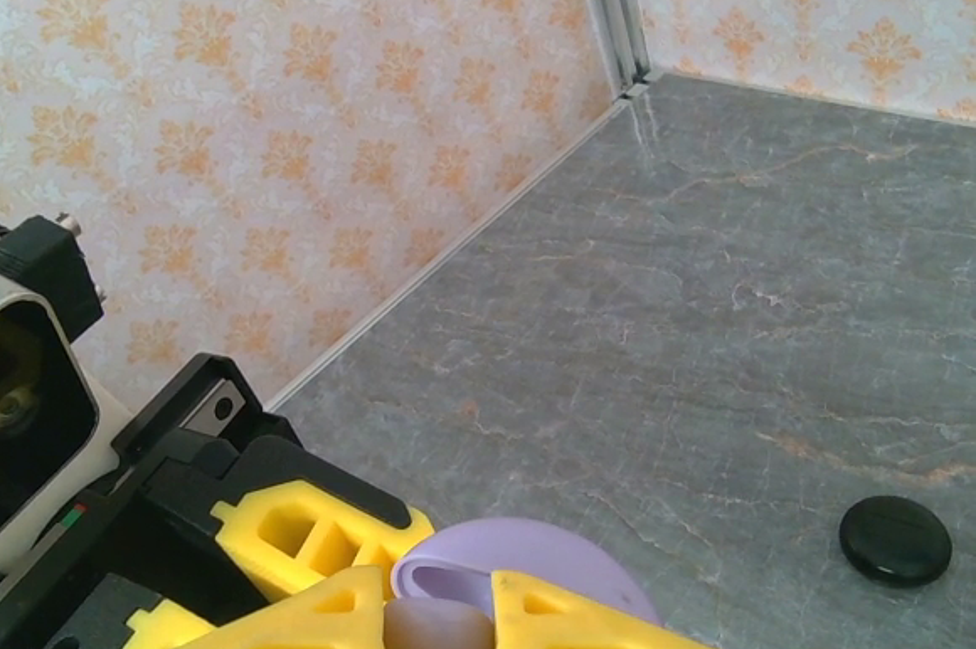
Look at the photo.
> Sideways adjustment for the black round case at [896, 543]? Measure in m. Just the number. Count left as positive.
-0.23
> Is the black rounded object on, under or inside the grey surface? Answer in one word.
On
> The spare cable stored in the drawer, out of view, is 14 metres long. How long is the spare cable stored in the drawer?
The spare cable is 14 metres long.
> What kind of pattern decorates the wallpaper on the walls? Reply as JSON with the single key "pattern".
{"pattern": "floral"}
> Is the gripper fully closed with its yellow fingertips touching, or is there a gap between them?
There is a gap between the yellow fingertips, so the gripper isn't fully closed.
